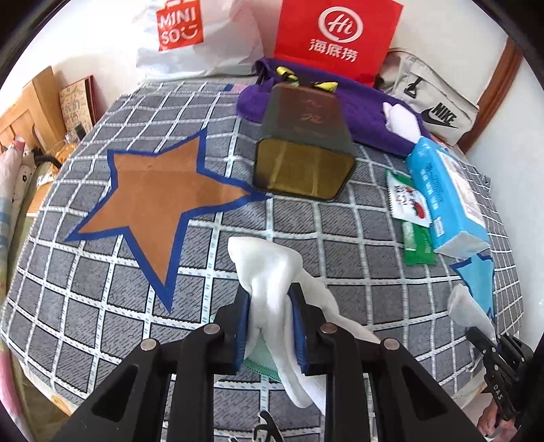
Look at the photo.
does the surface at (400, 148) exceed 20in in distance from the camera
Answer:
nope
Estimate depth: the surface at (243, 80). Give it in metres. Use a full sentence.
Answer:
The camera sees the surface at (243, 80) at a depth of 0.307m.
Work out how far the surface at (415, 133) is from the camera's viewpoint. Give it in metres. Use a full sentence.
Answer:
The camera is separated from the surface at (415, 133) by 0.241m.
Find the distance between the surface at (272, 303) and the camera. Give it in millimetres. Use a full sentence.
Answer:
From the lens, the surface at (272, 303) is about 103mm away.
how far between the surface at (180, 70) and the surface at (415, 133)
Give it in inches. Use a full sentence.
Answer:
The direct distance between the surface at (180, 70) and the surface at (415, 133) works out to 16.5in.
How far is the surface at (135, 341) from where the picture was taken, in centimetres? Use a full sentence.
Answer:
The camera is separated from the surface at (135, 341) by 11.3cm.
